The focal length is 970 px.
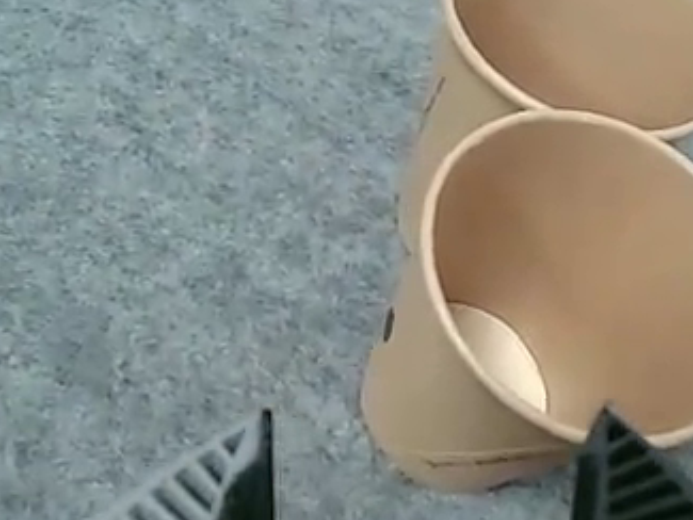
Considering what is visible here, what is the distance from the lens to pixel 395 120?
0.908 ft

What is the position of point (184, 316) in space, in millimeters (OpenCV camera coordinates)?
(-39, 14, 231)

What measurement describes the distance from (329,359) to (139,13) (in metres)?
0.112

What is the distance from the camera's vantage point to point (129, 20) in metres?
0.268

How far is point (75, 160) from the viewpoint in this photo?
242mm

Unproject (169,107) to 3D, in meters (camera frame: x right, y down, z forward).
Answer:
(-0.047, -0.041, 0.257)

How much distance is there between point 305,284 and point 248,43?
0.256 ft

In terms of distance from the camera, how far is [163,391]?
223 millimetres

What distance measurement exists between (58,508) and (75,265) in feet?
0.187

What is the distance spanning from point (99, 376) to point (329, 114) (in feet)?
0.327

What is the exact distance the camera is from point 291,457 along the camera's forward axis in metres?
0.226

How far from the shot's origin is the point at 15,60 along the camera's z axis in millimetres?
250

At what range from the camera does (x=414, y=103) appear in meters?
0.281

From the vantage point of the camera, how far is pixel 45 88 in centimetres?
24.9

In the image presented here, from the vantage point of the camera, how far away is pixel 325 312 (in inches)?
9.57

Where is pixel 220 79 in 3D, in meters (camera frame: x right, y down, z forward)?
(-0.035, -0.050, 0.268)

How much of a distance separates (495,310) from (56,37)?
136 mm

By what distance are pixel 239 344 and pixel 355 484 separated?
0.043 meters
